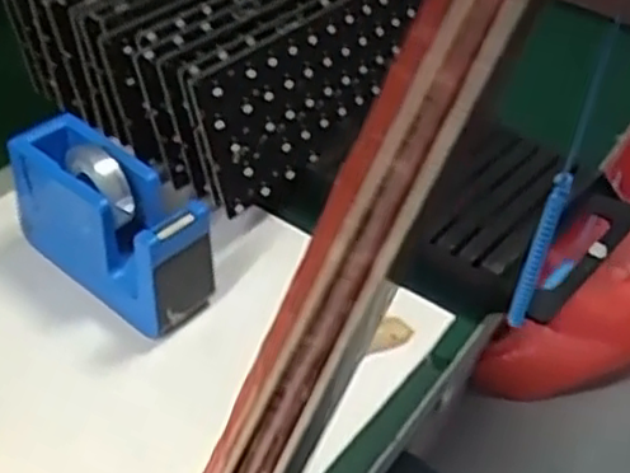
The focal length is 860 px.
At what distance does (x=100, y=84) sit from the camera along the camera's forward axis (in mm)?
560

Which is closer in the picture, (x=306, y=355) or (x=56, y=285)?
(x=306, y=355)

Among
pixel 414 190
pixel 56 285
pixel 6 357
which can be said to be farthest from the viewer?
pixel 56 285

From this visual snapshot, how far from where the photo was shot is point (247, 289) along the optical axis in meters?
0.525

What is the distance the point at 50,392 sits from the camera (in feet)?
1.517

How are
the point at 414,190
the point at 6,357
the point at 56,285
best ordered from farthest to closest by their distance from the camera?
the point at 56,285
the point at 6,357
the point at 414,190

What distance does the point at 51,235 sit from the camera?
528 millimetres

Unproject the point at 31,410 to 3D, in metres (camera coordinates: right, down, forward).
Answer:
(-0.151, 0.092, 0.457)

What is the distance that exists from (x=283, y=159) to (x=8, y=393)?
222mm

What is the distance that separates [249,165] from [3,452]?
22.0 cm

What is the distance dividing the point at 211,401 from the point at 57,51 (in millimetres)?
271

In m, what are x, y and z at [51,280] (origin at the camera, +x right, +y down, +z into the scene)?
(-0.163, 0.027, 0.532)

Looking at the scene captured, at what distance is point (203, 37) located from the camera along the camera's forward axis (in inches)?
21.14

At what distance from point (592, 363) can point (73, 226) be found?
3.685ft

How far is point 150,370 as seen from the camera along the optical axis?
478 mm

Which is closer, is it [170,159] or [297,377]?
[297,377]

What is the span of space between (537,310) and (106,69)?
1.012ft

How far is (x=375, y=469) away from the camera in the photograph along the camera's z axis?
1.482ft

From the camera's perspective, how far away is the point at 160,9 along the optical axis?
0.555 metres

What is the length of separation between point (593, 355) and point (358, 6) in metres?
1.005

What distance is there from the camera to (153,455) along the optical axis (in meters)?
0.446

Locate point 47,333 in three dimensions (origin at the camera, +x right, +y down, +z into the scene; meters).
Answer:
(-0.154, 0.056, 0.493)

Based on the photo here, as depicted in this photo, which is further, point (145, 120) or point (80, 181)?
point (145, 120)
